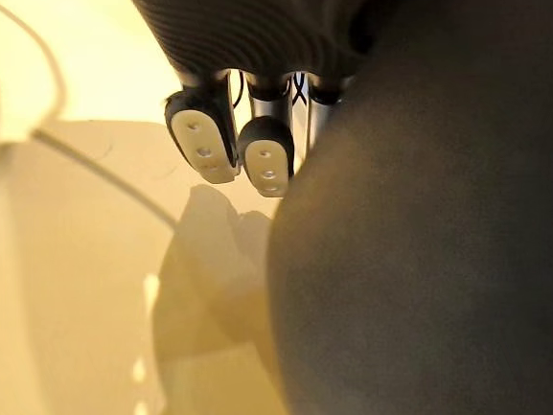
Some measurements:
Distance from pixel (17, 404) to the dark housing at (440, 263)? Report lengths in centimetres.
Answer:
Around 13.1 cm.
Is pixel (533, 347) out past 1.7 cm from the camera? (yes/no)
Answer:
Yes.
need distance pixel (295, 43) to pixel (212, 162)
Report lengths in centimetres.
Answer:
Around 5.4 cm.
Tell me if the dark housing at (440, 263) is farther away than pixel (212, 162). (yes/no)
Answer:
No.
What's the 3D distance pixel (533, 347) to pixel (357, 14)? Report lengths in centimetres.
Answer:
Around 6.2 cm.
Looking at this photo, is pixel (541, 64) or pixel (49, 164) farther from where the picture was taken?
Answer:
Pixel (49, 164).
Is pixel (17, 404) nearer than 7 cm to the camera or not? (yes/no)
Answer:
No.
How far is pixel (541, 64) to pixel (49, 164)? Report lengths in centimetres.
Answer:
Around 15.4 cm.
